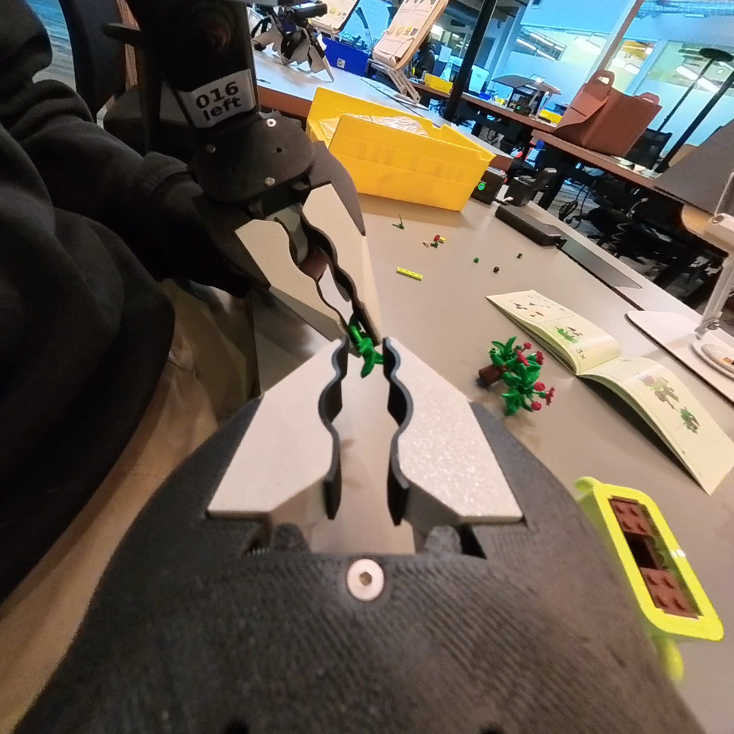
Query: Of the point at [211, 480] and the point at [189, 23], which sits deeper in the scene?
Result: the point at [189, 23]
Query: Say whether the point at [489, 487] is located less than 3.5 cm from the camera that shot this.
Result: no
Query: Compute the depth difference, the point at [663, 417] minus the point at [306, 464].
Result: 20.5 cm
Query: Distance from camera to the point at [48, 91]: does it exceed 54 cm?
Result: no
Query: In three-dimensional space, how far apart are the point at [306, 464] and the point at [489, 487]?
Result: 4.2 cm
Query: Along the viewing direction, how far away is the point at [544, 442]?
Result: 24.4 cm
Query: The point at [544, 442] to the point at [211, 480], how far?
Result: 25.0 cm
